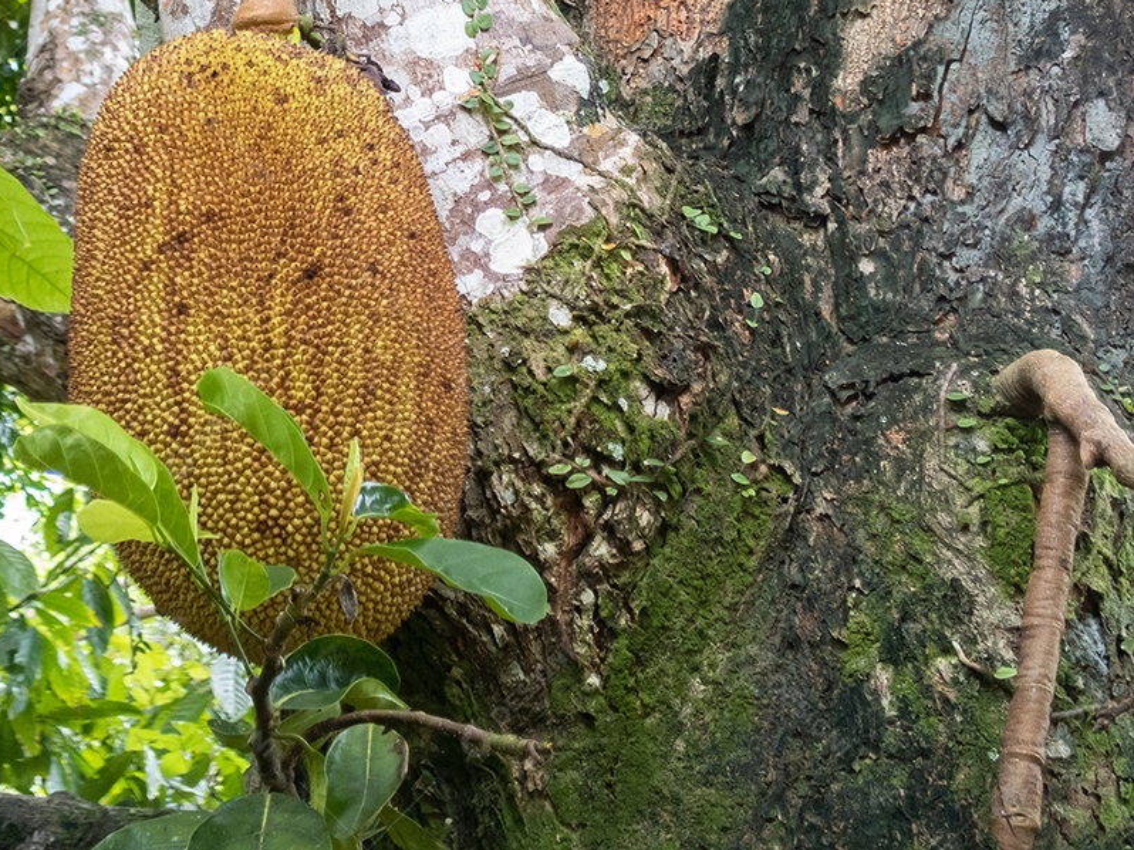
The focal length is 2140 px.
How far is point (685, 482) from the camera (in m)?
1.53
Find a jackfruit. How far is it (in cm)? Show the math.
Location: (272, 299)
Edges: (208, 31), (336, 631)
Span in the image = sqrt((336 - 208)^2 + (631 - 31)^2) = 614 px
True span: about 41.5 cm
Depth = focal length * true span / span in the image = 2140 * 41.5 / 614 = 144.6 cm
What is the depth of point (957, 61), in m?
1.64
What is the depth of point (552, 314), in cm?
153.2
